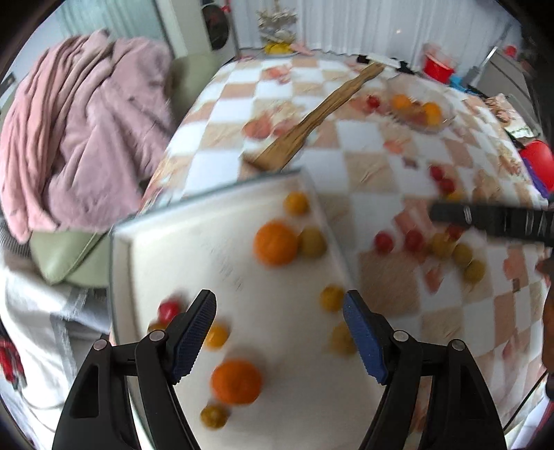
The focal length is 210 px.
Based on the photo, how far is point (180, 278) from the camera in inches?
7.23

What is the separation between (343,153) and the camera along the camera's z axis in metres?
0.24

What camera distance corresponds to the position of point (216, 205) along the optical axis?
20.1 cm

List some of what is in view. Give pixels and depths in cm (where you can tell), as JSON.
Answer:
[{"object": "long wooden board", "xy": [312, 121], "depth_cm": 26.0}, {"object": "checkered tablecloth", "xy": [374, 163], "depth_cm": 23.5}, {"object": "glass bowl", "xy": [421, 107]}, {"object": "pink blanket", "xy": [76, 125]}, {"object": "white tray", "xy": [194, 249], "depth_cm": 19.5}, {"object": "dark bar", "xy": [492, 222]}]

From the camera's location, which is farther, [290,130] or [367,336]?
[290,130]

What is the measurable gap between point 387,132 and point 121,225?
0.36 meters

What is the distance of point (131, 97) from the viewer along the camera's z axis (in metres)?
0.33

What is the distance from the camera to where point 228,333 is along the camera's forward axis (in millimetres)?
164

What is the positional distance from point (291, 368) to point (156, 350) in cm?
12.5

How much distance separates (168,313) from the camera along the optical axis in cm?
15.4

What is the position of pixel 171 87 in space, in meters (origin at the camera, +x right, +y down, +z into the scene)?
(-0.353, -0.487, 0.507)

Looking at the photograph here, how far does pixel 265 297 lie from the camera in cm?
17.6

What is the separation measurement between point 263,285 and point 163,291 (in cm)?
9.8

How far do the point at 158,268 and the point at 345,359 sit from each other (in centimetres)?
19.3

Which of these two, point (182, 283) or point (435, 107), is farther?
point (435, 107)

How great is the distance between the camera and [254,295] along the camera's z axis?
0.18 meters

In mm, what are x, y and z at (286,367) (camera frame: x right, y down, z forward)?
(6, 108, 152)

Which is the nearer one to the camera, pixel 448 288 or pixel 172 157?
pixel 448 288
